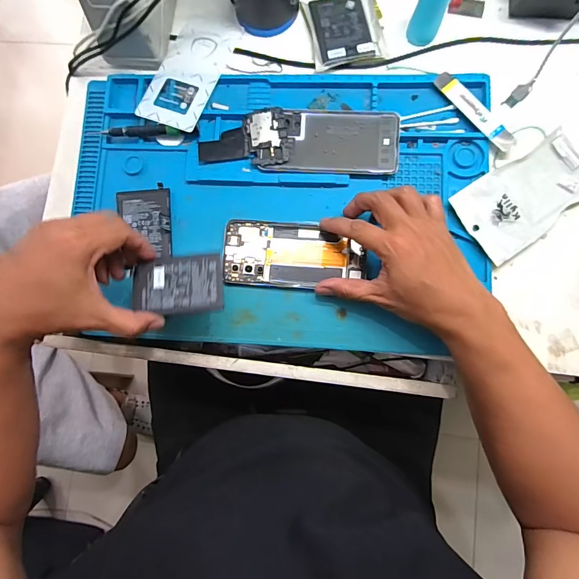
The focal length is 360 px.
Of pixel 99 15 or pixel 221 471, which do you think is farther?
pixel 99 15

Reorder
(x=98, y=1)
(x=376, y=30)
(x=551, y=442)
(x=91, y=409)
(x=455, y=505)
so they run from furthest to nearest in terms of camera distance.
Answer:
(x=455, y=505) → (x=91, y=409) → (x=376, y=30) → (x=98, y=1) → (x=551, y=442)

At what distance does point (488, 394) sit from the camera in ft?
1.115

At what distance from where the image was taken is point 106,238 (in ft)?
1.003

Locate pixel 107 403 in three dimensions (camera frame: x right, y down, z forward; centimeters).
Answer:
(-36.1, 22.7, 68.0)

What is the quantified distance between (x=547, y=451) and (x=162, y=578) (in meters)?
0.324

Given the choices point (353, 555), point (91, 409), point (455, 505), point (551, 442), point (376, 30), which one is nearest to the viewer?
point (353, 555)

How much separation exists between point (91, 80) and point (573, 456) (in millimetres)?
649

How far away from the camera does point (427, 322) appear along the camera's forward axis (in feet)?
1.129

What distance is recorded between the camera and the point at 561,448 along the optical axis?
1.029 feet

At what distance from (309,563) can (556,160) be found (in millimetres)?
475

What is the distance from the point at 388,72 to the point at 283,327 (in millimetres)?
331

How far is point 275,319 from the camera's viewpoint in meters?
0.401

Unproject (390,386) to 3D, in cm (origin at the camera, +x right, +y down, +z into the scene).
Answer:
(11.2, 11.1, 41.1)

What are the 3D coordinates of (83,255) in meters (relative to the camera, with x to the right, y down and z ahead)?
(-0.171, -0.027, 0.291)

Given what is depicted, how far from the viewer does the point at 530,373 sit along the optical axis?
13.06 inches

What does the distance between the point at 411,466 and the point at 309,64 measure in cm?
57.9

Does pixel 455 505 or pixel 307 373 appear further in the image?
pixel 455 505

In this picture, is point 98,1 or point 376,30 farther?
point 376,30

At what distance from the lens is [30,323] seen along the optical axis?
0.276 meters

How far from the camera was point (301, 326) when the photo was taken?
0.402 meters

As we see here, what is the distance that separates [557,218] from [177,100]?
0.450 meters

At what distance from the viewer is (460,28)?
47.0cm
